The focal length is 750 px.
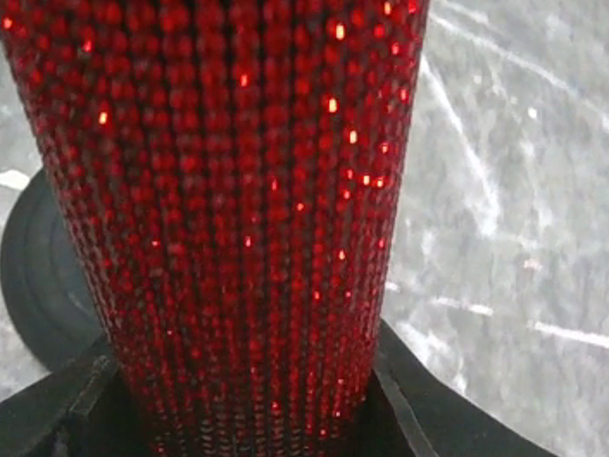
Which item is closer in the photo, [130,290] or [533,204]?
[130,290]

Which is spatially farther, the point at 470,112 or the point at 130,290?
the point at 470,112

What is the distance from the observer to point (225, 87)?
0.06m

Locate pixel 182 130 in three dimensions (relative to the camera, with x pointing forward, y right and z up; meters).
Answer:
(0.061, -0.010, 0.008)

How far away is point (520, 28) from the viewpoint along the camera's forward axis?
0.37 m

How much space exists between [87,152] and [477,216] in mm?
273

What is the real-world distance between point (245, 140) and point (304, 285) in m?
0.02

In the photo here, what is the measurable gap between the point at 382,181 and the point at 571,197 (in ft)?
0.92

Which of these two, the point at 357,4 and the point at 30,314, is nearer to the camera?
the point at 357,4

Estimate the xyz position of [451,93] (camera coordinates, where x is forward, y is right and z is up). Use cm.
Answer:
(34.5, 6.7, 6.1)

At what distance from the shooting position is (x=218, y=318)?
8.1 centimetres

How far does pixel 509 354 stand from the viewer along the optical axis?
11.82 inches

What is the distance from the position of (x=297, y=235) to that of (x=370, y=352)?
0.03m

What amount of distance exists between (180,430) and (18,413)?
22mm

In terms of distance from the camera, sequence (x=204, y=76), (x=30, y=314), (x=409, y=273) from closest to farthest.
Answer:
(x=204, y=76), (x=30, y=314), (x=409, y=273)

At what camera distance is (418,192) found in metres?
0.32

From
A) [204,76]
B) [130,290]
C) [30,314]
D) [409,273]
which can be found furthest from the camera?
[409,273]

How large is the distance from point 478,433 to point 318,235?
0.106ft

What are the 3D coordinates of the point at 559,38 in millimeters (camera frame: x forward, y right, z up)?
(368, 124, 92)

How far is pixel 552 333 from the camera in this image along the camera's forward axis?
0.31 metres

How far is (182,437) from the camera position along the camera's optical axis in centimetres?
10.2

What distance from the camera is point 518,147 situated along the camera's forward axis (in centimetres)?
34.0

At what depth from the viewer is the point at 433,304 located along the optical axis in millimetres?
304
